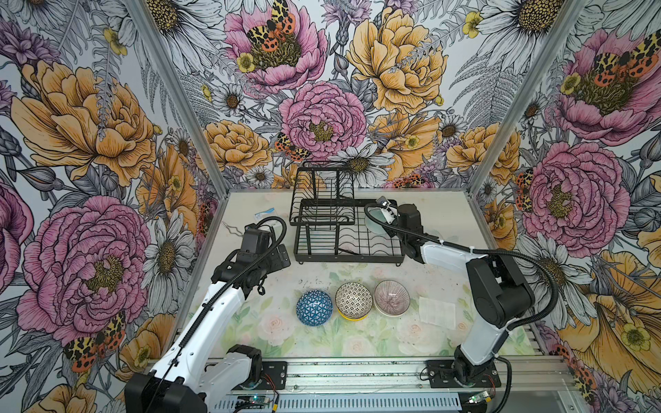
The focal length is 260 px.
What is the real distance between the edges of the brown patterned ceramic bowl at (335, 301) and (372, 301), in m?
0.12
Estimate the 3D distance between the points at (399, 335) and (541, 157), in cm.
74.7
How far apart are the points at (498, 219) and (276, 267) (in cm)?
93.2
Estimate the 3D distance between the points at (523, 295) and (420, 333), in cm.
41.5
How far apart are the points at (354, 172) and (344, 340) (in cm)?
71.1
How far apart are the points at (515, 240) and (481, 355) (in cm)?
56.1
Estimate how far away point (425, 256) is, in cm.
68.8
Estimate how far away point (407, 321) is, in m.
0.86
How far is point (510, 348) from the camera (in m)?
0.81
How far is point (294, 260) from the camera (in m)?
0.97
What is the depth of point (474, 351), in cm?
62.9
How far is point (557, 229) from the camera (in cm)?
80.8
